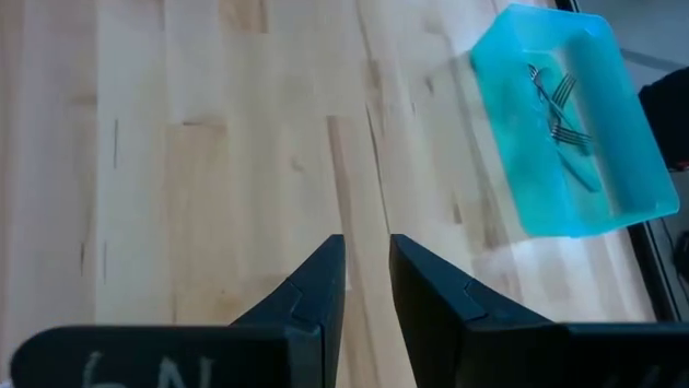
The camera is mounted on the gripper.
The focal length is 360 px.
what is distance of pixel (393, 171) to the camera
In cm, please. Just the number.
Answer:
34.0
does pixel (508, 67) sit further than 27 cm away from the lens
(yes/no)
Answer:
Yes
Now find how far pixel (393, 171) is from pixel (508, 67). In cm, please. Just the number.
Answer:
17.6
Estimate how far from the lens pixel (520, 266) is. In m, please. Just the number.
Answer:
0.374
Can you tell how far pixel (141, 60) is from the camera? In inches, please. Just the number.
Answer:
10.7
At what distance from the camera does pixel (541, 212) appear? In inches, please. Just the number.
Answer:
14.3
